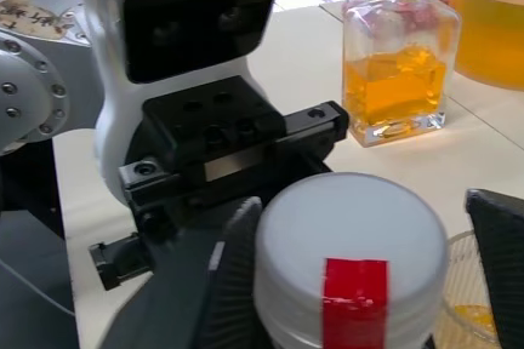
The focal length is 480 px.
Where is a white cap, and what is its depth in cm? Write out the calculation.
Position in the image: (345, 216)
Endpoints: (258, 268), (444, 277)
Size in the image = sqrt((444 - 258)^2 + (277 - 268)^2) = 186 px
Actual size: about 3.4 cm
Distance = focal length * actual size / size in the image = 480 * 3.4 / 186 = 8.8 cm
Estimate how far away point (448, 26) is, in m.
0.41
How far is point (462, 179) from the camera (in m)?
0.41
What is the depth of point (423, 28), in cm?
40.9
